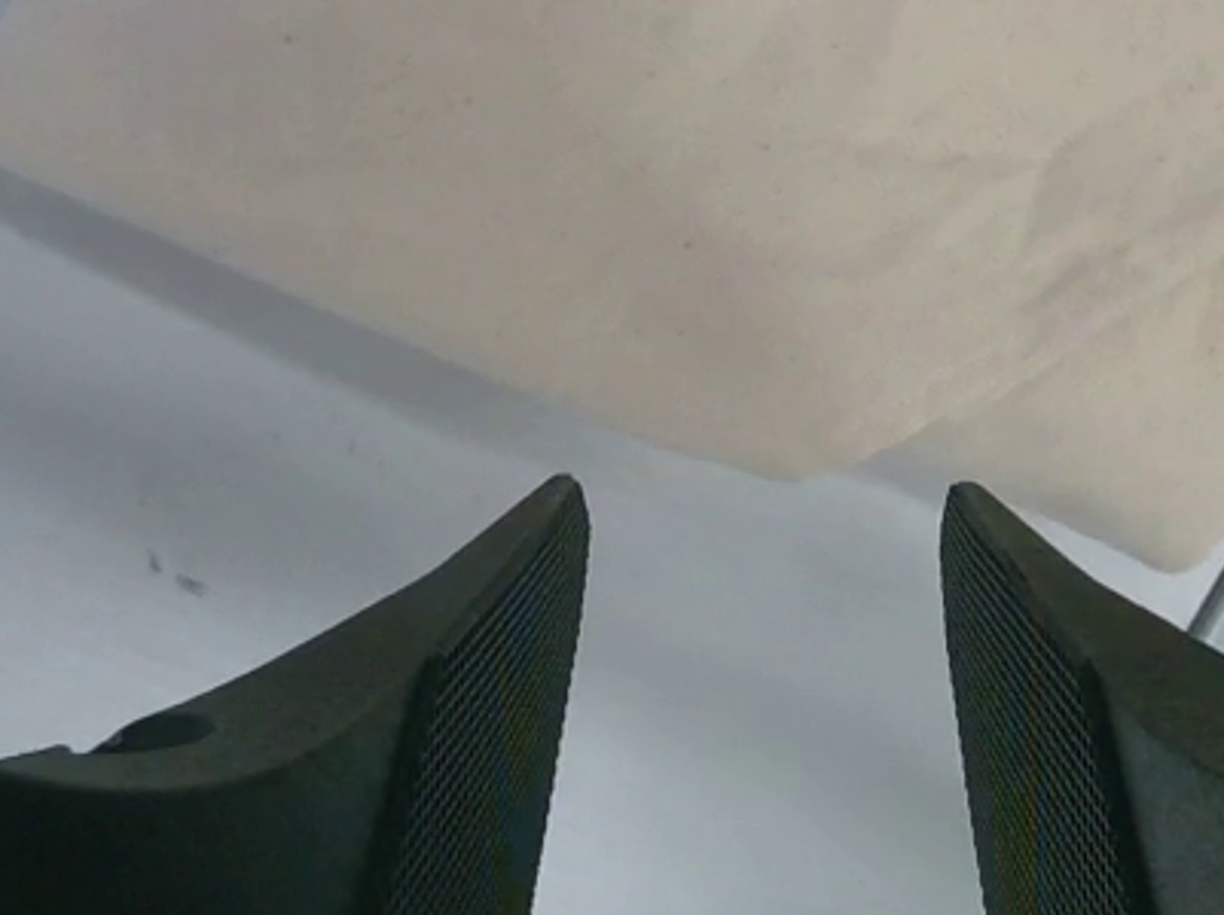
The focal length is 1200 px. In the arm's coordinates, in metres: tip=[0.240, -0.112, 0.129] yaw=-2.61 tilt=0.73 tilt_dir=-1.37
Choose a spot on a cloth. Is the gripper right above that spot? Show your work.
Cloth: at (734, 28)
Where the gripper would land: (613, 357)
Error right in the image ≈ 0.011 m
Error up in the image ≈ 0.066 m
Image right, in the arm's axes = (cos(yaw), sin(yaw)) = (cos(-2.61), sin(-2.61)) = (-0.862, -0.507)
Image up, in the arm's axes = (-sin(yaw), cos(yaw)) = (0.507, -0.862)
Move = error right · image right + error up · image up = 0.011 · (-0.862, -0.507) + 0.066 · (0.507, -0.862) = (0.024, -0.062) m
Goal = tip + move = (0.240, -0.112) + (0.024, -0.062) = (0.264, -0.174) m
Distance to move = √(0.024² + (-0.062)²) = 0.066 m
Lined up (within 0.02 m)? 0.066 ≥ 0.02, so no
